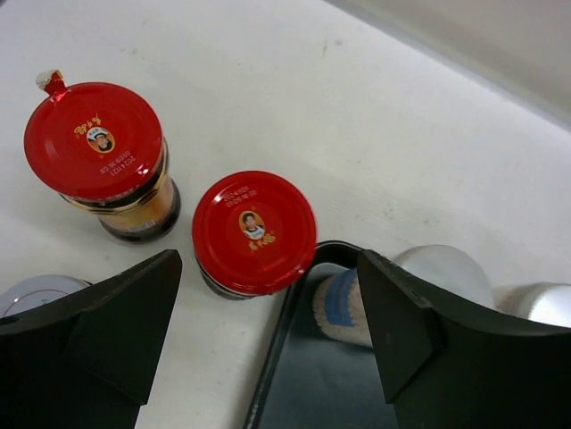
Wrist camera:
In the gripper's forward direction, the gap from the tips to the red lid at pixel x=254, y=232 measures 2.7 centimetres.
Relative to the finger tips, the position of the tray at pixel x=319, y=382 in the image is lower.
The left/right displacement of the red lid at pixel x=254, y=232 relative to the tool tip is 0.8 centimetres left.
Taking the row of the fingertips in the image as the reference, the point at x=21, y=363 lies below it.
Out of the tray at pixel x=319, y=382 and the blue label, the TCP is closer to the blue label.
